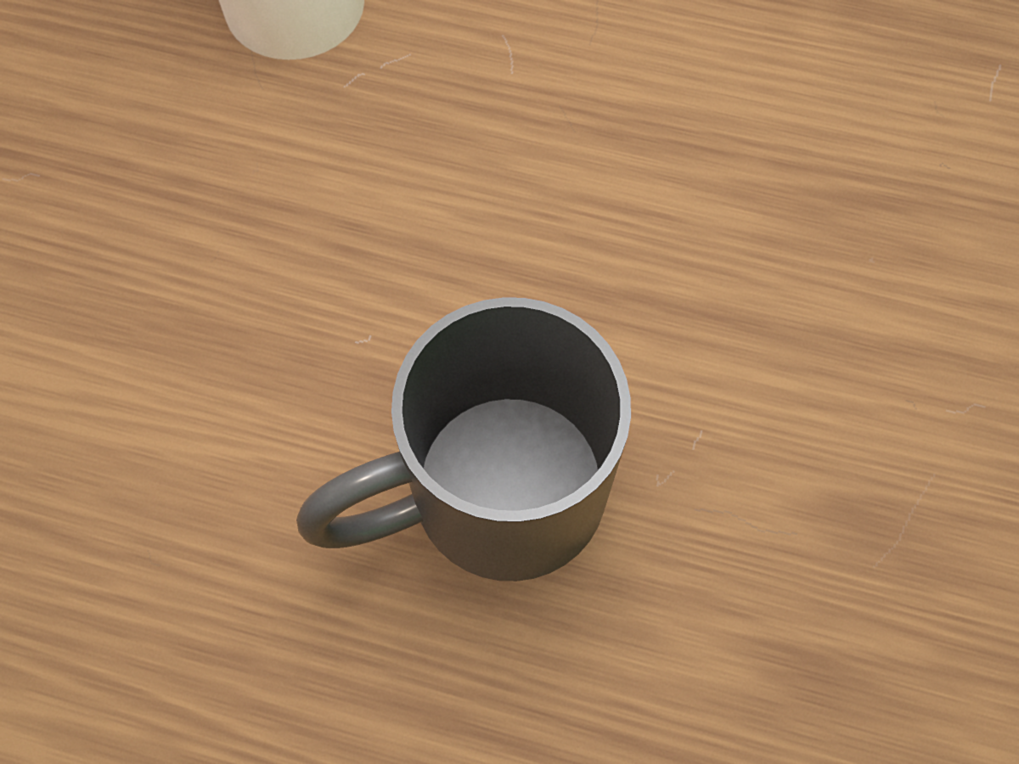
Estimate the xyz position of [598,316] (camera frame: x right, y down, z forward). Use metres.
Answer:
(0.034, -0.025, 0.409)

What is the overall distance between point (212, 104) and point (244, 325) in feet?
0.34

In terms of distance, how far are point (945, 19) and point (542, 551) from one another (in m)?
0.30

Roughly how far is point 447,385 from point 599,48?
0.596 feet

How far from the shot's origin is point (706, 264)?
0.42 m

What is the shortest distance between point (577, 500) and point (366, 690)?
0.369 ft

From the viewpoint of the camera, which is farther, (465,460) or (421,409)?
(465,460)

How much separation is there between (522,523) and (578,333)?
6.0 cm

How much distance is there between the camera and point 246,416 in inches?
15.50

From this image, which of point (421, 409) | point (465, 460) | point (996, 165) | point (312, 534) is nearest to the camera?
point (312, 534)

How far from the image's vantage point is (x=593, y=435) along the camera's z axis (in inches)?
14.63

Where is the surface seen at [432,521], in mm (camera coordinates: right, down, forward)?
(-24, 43, 337)

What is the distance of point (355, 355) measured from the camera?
0.40 meters

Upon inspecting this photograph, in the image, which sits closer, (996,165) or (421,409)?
(421,409)

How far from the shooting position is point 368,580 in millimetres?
371

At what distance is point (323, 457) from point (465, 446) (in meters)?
0.05

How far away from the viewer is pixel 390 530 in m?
0.36

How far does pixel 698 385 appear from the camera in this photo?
0.40 metres

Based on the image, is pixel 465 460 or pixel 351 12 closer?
pixel 465 460

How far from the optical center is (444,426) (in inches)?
15.23

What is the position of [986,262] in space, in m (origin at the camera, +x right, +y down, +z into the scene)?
(0.184, -0.046, 0.418)

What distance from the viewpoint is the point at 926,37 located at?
1.504ft

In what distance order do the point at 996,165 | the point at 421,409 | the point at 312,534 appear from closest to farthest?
the point at 312,534 → the point at 421,409 → the point at 996,165
